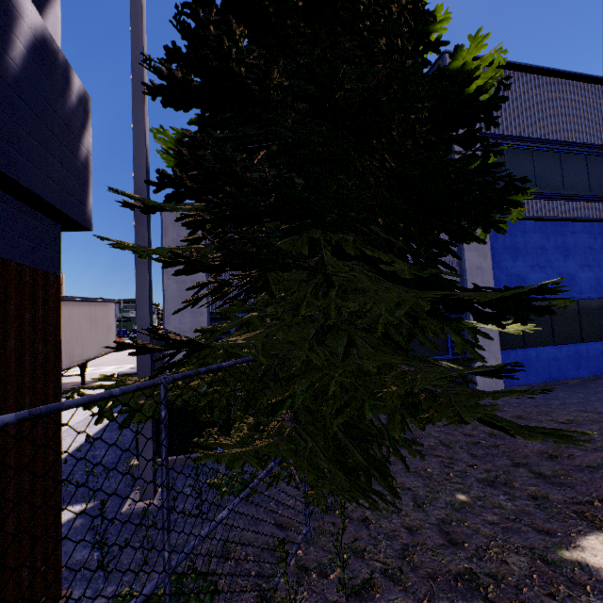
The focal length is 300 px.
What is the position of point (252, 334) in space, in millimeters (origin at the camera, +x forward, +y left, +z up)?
(3656, 600, -394)

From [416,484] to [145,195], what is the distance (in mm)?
5729

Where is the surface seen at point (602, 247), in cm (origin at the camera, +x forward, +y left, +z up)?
(1014, -1012, 182)

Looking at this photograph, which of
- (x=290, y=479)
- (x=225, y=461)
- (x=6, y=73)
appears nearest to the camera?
(x=225, y=461)

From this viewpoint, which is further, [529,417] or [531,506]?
[529,417]

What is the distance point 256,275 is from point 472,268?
299 inches

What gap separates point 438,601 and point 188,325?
237 inches

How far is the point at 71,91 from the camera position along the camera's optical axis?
9.47 ft

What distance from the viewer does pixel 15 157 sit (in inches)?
82.1

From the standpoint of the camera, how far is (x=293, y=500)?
401cm

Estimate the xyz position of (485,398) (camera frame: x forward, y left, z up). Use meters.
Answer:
(2.32, -1.42, -0.74)

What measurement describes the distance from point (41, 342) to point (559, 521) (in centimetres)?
569

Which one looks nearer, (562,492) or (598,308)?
(562,492)

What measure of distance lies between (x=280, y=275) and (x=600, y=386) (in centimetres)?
1050

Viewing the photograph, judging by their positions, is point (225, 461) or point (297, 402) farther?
point (297, 402)

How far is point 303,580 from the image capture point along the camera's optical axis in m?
2.86

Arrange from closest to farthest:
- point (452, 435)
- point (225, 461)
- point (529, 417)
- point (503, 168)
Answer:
1. point (225, 461)
2. point (452, 435)
3. point (529, 417)
4. point (503, 168)

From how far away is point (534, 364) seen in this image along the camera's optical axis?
914 centimetres

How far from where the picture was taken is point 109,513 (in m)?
3.90

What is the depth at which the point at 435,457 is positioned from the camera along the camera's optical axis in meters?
5.11

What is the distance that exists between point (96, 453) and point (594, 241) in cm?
1525

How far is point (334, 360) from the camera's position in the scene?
9.77 ft

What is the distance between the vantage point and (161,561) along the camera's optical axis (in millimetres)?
3176
